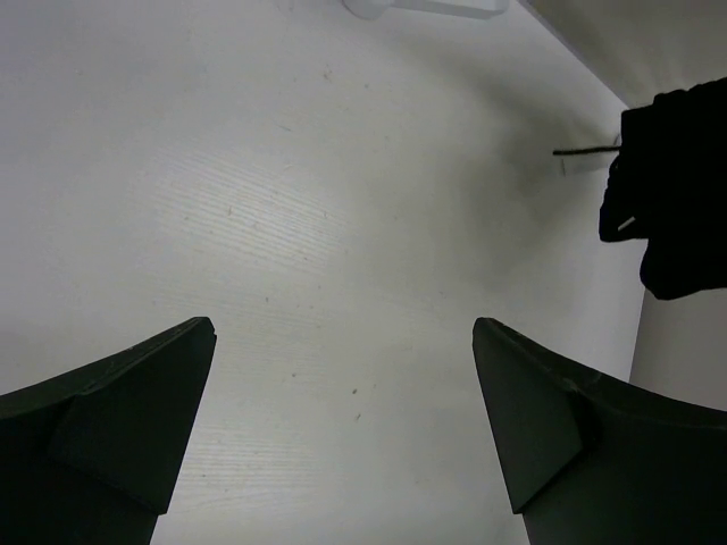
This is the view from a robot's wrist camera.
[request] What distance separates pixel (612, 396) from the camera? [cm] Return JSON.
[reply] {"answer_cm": 8.1}
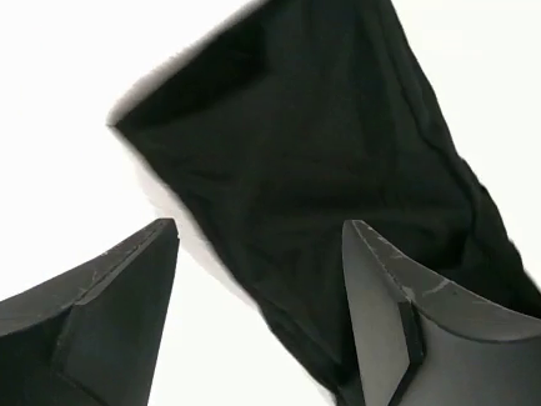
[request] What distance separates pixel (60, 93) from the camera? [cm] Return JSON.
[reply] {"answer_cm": 25.9}
